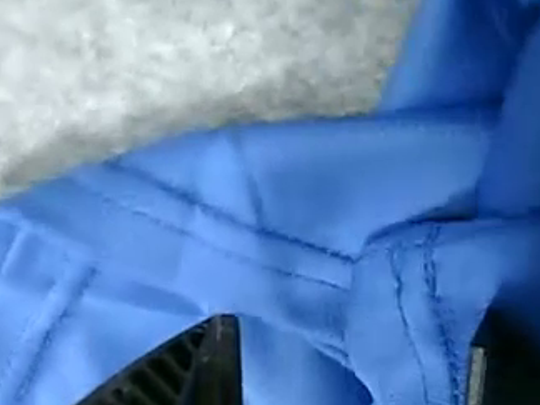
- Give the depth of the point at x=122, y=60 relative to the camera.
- 12.7 cm
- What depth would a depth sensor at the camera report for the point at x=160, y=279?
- 14.3 cm
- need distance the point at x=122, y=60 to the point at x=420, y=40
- 4.9 cm
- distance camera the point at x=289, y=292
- 13.8 cm
